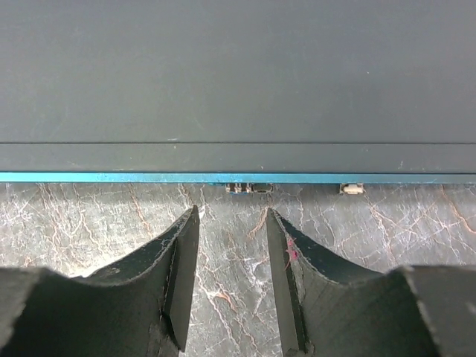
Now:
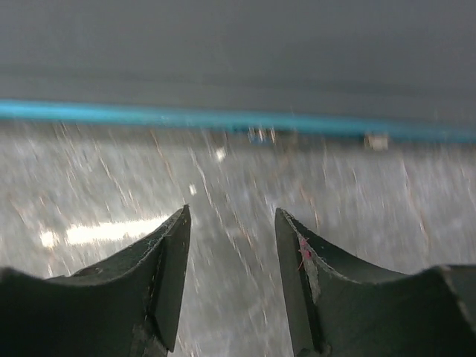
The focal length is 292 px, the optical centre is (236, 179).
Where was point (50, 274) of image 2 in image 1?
hidden
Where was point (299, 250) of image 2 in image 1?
on the gripper
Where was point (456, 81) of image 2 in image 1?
[415, 142]
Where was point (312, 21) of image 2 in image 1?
[273, 94]
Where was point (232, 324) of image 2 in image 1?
out of view
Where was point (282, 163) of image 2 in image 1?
[259, 221]
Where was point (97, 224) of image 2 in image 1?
hidden
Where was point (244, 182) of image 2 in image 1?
[222, 242]
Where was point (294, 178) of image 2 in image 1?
hidden
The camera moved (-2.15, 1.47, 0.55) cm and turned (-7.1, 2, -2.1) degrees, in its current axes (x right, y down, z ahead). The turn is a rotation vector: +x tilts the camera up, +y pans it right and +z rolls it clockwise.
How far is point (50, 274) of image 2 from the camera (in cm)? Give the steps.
Match in image 1: hidden, so can't triangulate
Estimated depth ≈ 18.7 cm
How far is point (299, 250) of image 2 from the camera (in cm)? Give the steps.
Match in image 1: it moves with the camera, so can't triangulate
Estimated depth ≈ 9.8 cm
